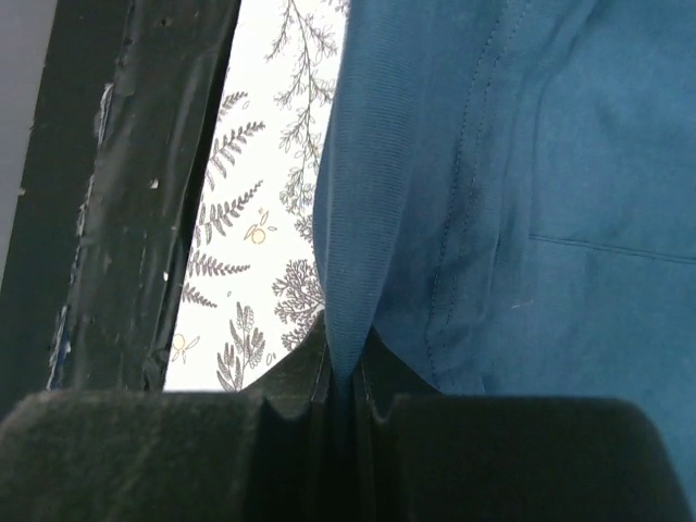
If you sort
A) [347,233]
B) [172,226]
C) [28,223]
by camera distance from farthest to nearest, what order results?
[28,223] > [172,226] > [347,233]

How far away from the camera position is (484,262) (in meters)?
0.17

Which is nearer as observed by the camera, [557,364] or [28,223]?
[557,364]

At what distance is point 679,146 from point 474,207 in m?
0.08

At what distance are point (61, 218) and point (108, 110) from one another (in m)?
0.07

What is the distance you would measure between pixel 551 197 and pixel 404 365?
4.33 inches

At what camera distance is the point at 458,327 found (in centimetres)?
17.3

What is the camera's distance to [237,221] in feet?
0.72

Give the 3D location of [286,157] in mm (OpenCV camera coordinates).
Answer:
(-31, -54, 212)

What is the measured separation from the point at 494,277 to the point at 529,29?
0.10m

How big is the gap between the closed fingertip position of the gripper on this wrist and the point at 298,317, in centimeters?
6.4

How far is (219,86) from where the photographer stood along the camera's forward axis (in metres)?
0.22

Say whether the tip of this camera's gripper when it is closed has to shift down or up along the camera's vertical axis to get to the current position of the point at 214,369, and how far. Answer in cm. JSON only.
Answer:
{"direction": "down", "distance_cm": 3.5}

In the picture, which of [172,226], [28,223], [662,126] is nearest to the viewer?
[662,126]

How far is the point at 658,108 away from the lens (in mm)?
158

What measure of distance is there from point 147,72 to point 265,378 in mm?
222

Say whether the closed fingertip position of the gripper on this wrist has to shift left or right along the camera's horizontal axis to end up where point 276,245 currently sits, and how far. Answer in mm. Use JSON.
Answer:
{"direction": "left", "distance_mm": 34}

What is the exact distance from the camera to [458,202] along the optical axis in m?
0.17

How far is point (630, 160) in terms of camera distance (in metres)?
0.16

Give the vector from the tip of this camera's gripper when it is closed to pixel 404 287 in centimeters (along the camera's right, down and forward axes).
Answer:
(2.4, -1.0, 2.2)

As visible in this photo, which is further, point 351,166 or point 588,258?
point 588,258

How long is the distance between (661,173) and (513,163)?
0.175 ft

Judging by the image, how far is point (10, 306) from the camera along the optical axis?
264 mm

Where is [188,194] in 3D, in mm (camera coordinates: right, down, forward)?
(-86, -39, 230)

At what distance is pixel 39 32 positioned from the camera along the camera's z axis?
26.1 cm

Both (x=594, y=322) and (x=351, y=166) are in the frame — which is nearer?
(x=351, y=166)

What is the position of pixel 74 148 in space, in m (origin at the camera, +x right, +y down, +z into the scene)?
(-0.163, -0.070, 0.251)
